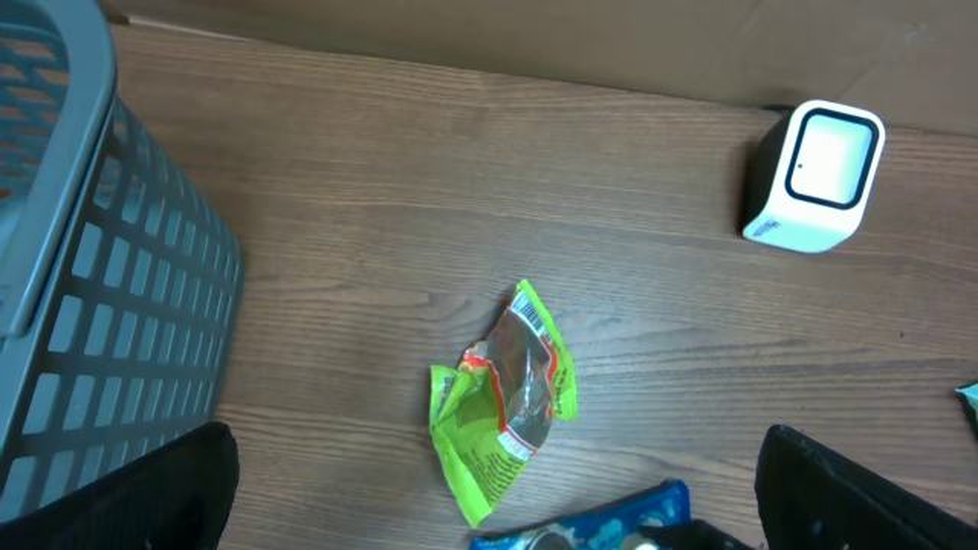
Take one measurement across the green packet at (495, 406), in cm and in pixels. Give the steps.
True span: about 14.4 cm
Opposite edges: (440, 459), (562, 343)
Span in pixels = sqrt((562 - 440)^2 + (459 - 343)^2) = 168 px
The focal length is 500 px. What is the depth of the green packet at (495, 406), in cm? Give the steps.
Depth = focal length * true span / span in pixels = 500 * 14.4 / 168 = 42.9 cm
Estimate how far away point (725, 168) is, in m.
0.53
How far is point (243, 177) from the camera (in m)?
0.50
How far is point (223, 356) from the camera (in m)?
0.44
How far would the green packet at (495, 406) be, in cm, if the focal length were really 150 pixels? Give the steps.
Depth = focal length * true span / span in pixels = 150 * 14.4 / 168 = 12.9 cm
